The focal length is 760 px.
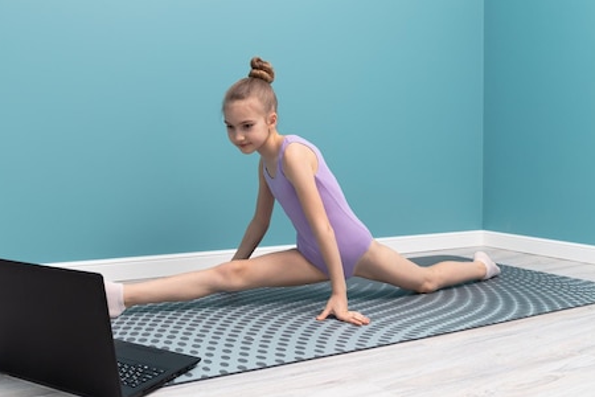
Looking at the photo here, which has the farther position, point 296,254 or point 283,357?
point 296,254

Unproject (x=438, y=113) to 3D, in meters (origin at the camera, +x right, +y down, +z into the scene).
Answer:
(0.61, -0.37, 3.31)

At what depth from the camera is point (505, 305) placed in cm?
218

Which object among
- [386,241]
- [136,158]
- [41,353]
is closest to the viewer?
[41,353]

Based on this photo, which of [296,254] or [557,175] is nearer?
[296,254]

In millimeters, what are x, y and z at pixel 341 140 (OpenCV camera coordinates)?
(178, -231, 3056)

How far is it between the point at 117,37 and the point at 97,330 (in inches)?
59.7

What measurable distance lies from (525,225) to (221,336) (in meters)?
1.84

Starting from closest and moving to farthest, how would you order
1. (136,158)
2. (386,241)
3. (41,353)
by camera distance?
1. (41,353)
2. (136,158)
3. (386,241)

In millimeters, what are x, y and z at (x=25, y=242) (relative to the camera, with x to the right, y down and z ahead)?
(-882, 143, 2483)

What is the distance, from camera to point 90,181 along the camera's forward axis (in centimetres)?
257

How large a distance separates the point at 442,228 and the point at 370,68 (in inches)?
30.9

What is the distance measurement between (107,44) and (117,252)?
2.33ft

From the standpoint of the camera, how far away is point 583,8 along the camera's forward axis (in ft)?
9.62

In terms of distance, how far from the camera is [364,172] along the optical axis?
312cm

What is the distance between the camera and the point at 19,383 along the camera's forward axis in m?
1.51

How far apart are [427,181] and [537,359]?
1700mm

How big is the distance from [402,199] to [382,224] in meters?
0.15

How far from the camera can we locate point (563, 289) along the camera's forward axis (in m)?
2.39

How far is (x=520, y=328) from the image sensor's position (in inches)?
75.9

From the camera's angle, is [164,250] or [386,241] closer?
[164,250]

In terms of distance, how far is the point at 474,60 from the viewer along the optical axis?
3.40 meters

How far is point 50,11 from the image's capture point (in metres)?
2.48
